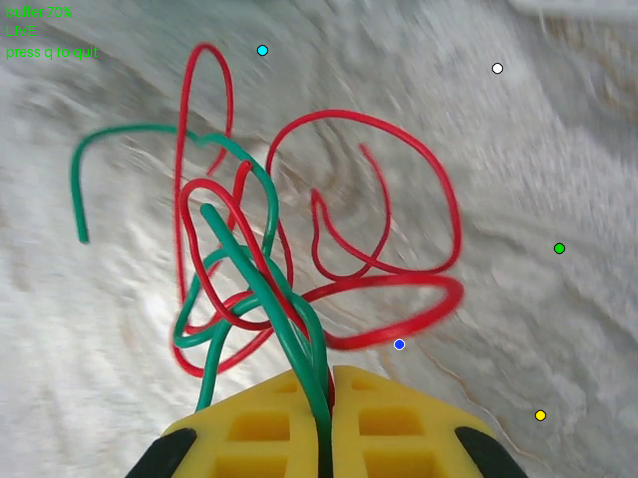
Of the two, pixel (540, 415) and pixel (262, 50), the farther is pixel (262, 50).
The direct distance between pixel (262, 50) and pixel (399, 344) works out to 7.1 inches.
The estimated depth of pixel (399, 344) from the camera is 6.2 inches.
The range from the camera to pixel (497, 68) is 7.0 inches.
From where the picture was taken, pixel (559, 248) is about 5.8 inches away.
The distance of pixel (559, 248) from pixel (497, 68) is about 3.4 inches.
